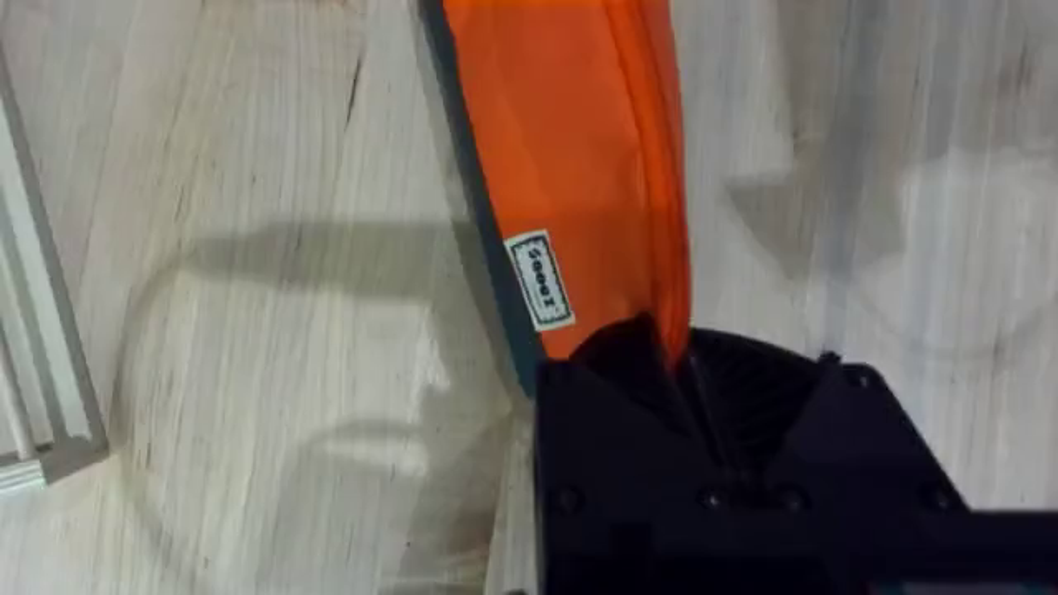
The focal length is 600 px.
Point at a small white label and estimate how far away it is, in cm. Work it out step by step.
Location: (541, 283)
Edges: (524, 234), (556, 328)
Apparent span = √((556 − 524)² + (328 − 234)²) = 99 px
Physical span ≈ 3.4 cm
Distance = focal length × physical span ÷ apparent span = 600 × 3.4 ÷ 99 = 20.6 cm
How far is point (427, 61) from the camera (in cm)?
27.1
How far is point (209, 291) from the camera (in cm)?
25.3
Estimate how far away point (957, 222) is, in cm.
31.5
